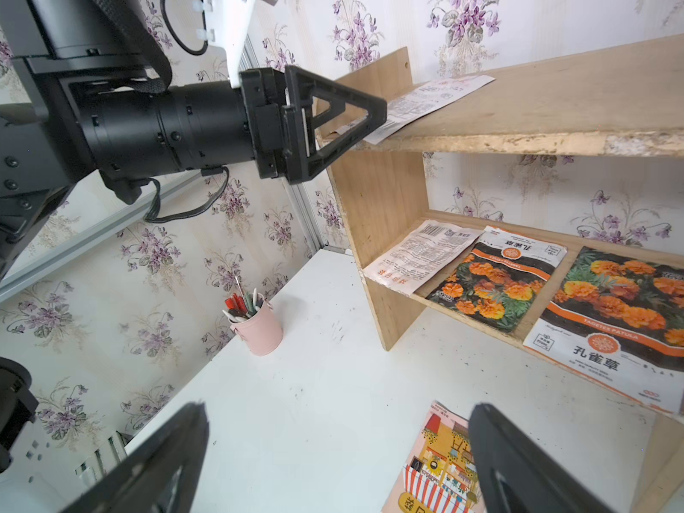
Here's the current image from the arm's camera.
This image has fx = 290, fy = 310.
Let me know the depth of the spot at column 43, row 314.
Roughly 54.0 centimeters.

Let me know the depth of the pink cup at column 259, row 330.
Roughly 66.8 centimeters.

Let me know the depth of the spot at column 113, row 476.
Roughly 6.4 centimeters.

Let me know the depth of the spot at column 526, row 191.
Roughly 56.7 centimeters.

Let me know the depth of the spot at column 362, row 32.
Roughly 56.7 centimeters.

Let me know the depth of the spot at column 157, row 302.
Roughly 69.2 centimeters.

